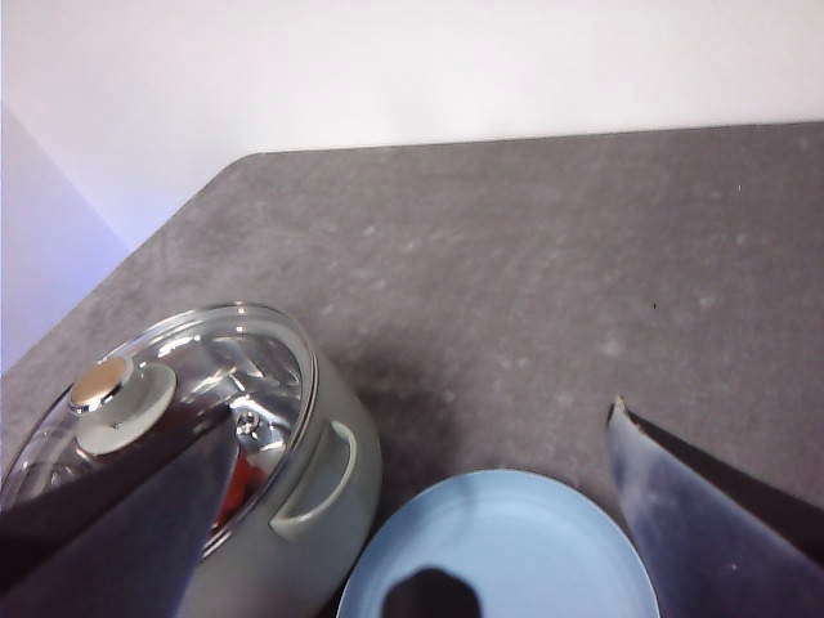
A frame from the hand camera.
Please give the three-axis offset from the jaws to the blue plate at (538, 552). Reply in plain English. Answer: Travel 7.8 centimetres to the right, 22.1 centimetres down and 18.8 centimetres forward.
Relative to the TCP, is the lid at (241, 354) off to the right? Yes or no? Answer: No.
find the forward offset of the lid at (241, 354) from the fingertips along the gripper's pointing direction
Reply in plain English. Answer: Estimated 31.8 centimetres.
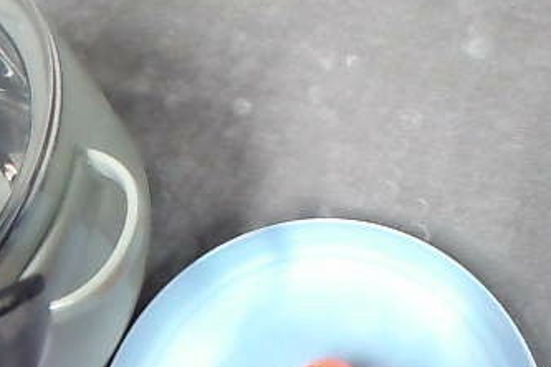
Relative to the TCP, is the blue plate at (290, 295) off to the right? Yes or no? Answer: No.
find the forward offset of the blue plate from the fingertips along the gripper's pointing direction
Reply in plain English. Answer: Estimated 20.7 centimetres.
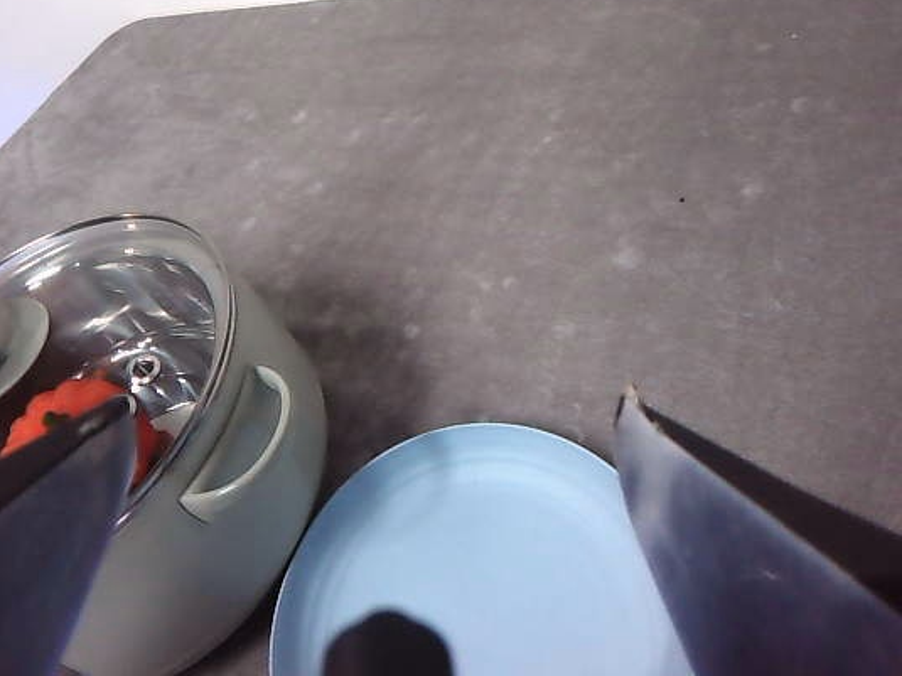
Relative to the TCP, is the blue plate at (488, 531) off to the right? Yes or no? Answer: Yes.
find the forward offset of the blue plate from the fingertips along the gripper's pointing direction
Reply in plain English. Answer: Estimated 20.5 centimetres.
